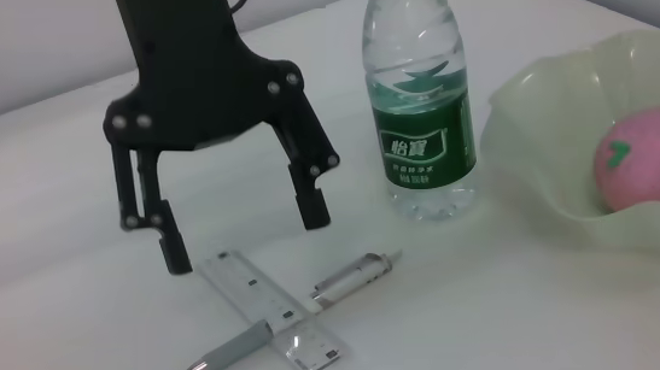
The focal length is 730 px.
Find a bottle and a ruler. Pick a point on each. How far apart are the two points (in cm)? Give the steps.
Bottle: pixel (419, 113), depth ≈ 42.1 cm
Ruler: pixel (256, 291), depth ≈ 44.8 cm
Gap across the image ≈ 14.3 cm
Depth gap = 44.8 - 42.1 = 2.7 cm
Straight-line distance = sqrt(gap across the image^2 + depth gap^2) = sqrt(14.3^2 + 2.7^2) = 14.6 cm
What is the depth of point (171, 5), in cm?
31.3
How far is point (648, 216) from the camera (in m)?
0.352
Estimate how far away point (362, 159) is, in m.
0.550
